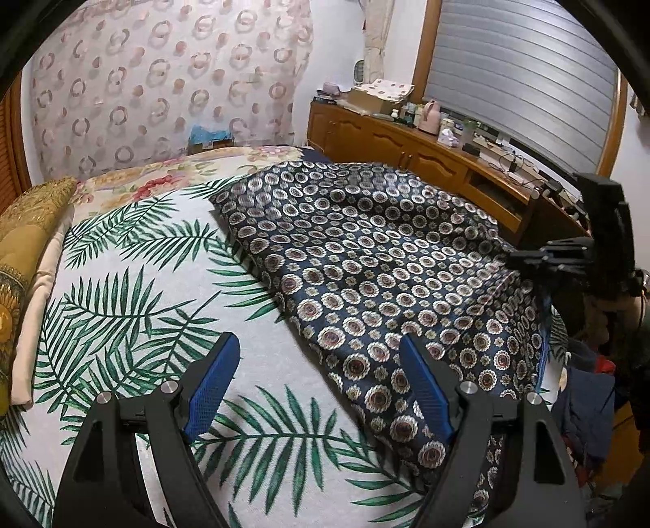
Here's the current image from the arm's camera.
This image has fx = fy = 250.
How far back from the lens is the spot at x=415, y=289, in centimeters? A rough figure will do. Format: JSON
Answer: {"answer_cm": 20}
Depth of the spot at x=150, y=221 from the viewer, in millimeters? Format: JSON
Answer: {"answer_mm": 242}
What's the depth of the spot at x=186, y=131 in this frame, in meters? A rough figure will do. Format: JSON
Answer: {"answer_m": 1.47}
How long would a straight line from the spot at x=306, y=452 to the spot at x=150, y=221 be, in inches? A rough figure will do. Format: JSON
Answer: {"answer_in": 11}
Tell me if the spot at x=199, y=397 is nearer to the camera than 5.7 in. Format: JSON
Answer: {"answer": true}
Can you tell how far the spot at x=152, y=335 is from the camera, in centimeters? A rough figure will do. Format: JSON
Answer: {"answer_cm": 15}
